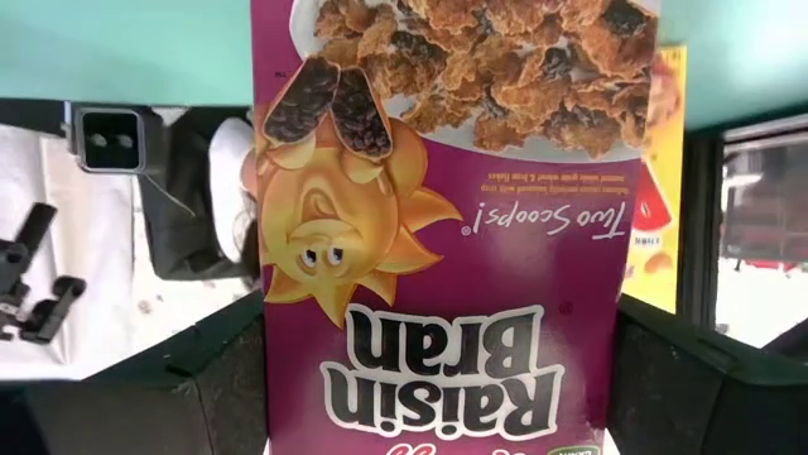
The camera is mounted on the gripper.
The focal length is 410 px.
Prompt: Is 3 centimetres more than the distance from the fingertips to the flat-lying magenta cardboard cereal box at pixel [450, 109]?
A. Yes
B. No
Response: B

